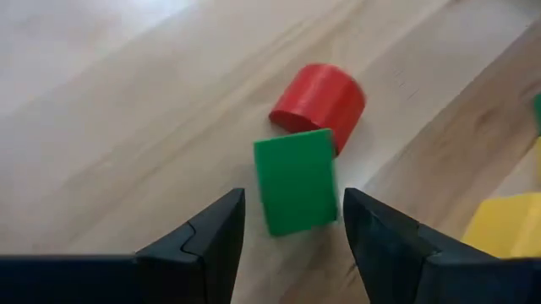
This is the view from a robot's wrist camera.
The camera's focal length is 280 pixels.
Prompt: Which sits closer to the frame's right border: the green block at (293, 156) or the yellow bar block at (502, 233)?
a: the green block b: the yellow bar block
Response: b

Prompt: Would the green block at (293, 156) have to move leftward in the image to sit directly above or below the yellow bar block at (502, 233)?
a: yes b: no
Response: b

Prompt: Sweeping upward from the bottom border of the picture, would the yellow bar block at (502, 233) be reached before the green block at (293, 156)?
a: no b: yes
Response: b

